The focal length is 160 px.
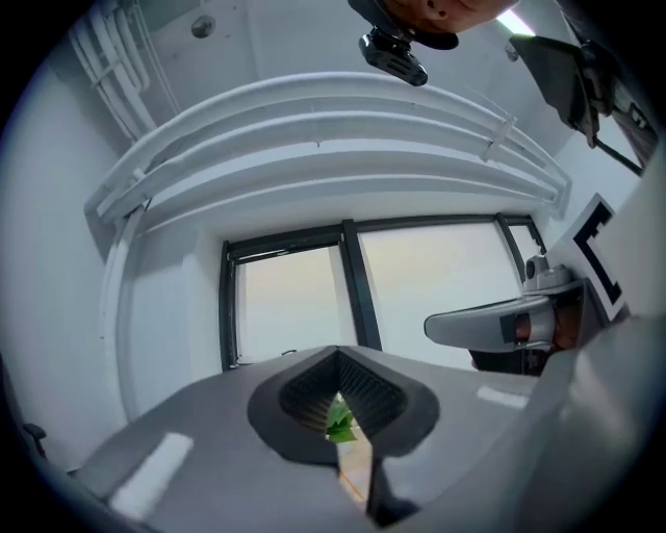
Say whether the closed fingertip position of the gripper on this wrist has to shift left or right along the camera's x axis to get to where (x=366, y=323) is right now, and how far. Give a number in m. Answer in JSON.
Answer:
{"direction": "right", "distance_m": 0.168}

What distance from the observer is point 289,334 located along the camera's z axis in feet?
2.803

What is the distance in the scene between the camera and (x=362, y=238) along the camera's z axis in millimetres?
1062

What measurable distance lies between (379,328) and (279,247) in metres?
0.804

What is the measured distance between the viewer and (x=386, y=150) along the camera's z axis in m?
0.764

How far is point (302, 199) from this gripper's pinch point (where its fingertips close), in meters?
0.814

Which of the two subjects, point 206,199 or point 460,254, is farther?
point 460,254

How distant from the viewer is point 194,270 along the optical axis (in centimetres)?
68.1

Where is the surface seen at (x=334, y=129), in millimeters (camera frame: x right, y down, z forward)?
(1, -644, 595)

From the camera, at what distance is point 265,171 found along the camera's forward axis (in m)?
0.783

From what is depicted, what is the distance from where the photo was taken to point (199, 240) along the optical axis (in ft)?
2.427

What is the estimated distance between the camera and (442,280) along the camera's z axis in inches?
37.89

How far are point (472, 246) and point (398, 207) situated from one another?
774 mm

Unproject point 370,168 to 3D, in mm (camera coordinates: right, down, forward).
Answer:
(223, -605, 852)

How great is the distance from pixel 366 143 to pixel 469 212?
1.088 m

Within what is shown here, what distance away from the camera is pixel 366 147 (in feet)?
2.427

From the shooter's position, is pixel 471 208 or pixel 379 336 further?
pixel 471 208

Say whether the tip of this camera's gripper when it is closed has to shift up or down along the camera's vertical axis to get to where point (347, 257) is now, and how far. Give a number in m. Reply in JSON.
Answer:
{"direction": "up", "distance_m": 0.112}

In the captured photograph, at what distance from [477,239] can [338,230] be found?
3.952 ft

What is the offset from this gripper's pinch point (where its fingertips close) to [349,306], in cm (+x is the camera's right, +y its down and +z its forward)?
(7.8, 17.7, 78.9)

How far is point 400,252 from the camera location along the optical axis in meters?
1.028

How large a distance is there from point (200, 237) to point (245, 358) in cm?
76.9

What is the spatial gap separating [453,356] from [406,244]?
0.831 meters

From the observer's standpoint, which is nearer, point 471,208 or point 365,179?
point 365,179

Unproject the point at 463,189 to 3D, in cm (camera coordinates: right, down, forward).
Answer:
(89.9, -53.9, 84.6)
